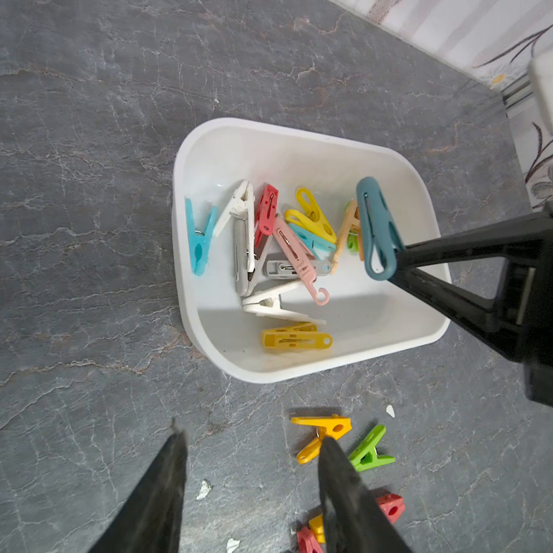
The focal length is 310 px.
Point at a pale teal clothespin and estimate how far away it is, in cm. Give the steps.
Position in the image: (378, 225)
Endpoints: (361, 230), (395, 226)
Size in the image = sqrt((395 - 361)**2 + (230 - 226)**2) = 34 px
Actual size ~ 1.9 cm
Distance = focal length * actual size / size in the image = 310 * 1.9 / 34 = 17.3 cm
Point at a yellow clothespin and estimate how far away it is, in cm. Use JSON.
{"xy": [335, 425], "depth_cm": 25.4}
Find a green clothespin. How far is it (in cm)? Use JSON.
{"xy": [366, 459], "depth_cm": 26.9}
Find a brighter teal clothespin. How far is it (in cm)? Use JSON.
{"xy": [200, 238], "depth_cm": 23.5}
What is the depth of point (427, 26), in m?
0.490
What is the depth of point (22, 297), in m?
0.190
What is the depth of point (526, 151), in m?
0.622
